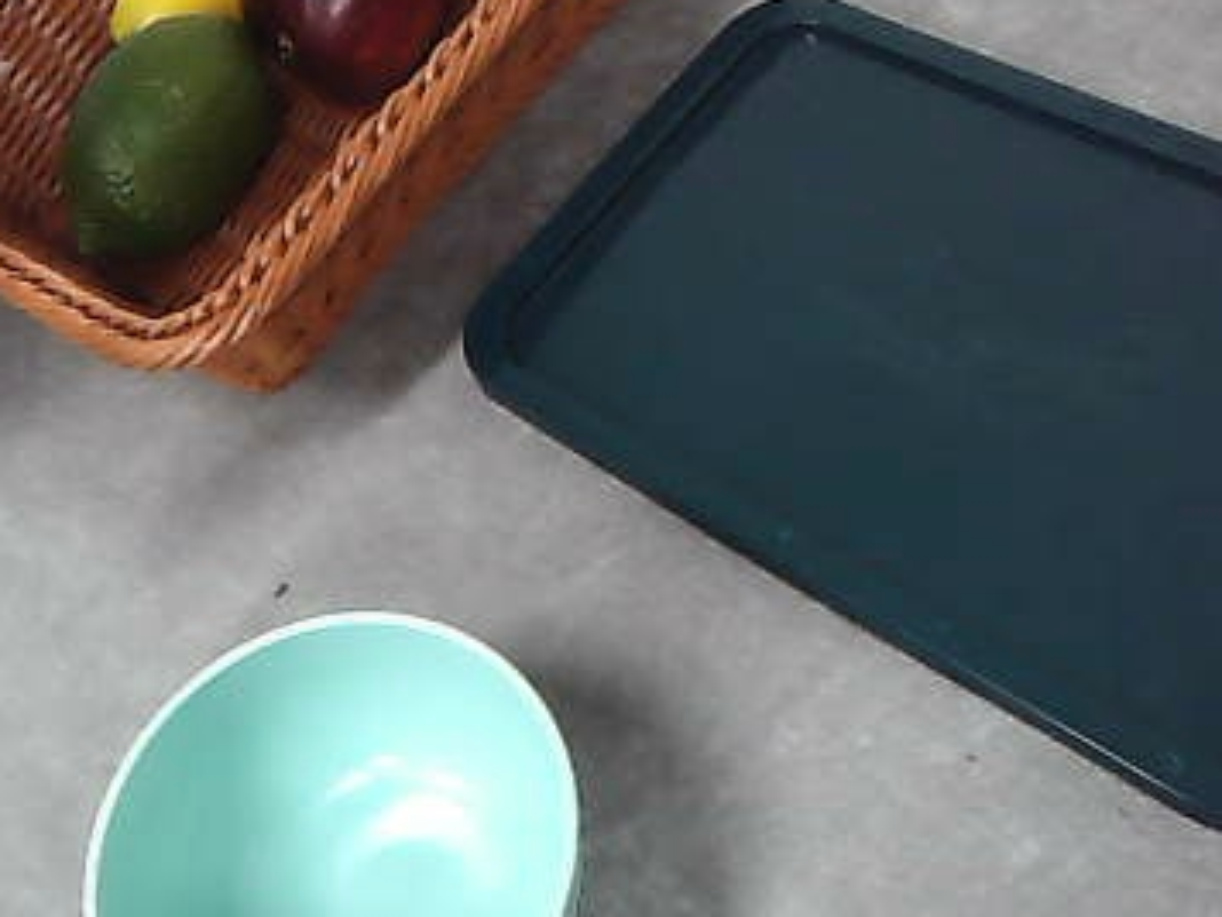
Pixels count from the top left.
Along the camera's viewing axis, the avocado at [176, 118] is 0.46m out.
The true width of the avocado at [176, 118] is 0.06m.
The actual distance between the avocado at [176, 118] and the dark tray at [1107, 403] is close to 0.27m.
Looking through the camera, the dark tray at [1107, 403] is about 0.39m away.
